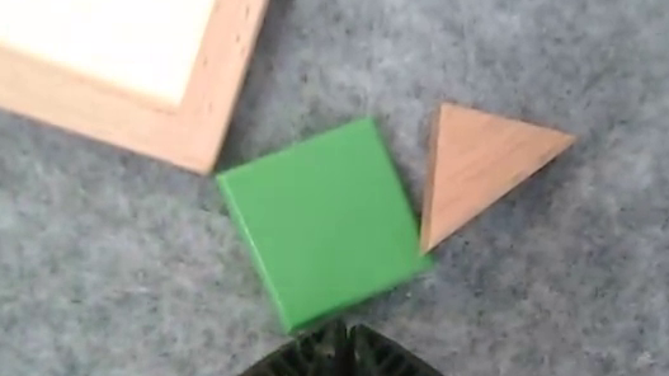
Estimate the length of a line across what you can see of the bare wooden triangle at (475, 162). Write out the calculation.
True span ≈ 2.4 cm
Opposite edges: (437, 110), (501, 197)
Span in the image = √((501 − 437)² + (197 − 110)²) = 108 px
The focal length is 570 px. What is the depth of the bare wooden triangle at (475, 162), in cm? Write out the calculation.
Distance = focal length × true span / span in the image = 570 × 2.4 / 108 = 12.7 cm
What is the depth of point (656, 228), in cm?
14.5
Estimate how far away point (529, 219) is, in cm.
13.8
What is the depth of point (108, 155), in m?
0.118
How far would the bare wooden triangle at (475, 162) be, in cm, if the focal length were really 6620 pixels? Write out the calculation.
Distance = focal length × true span / span in the image = 6620 × 2.4 / 108 = 147.1 cm
